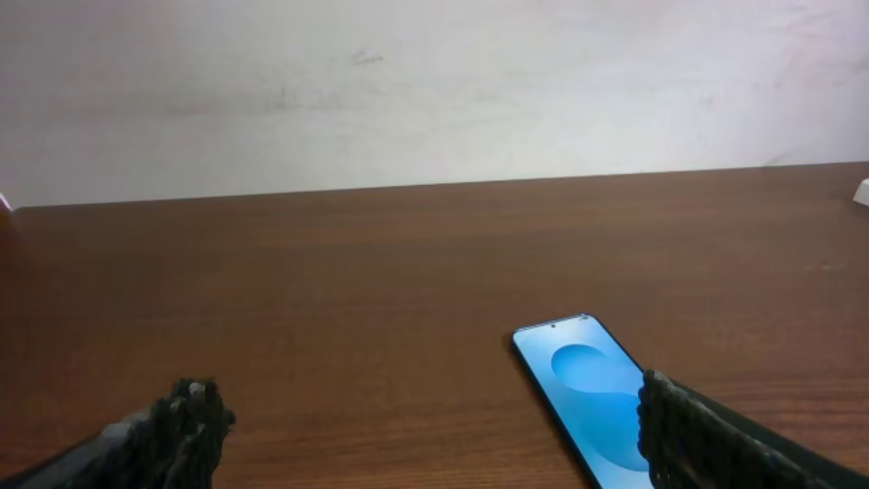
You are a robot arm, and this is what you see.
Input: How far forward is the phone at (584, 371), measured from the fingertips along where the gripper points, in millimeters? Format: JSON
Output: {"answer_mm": 173}
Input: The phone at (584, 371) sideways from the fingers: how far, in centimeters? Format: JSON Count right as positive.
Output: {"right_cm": 10.7}
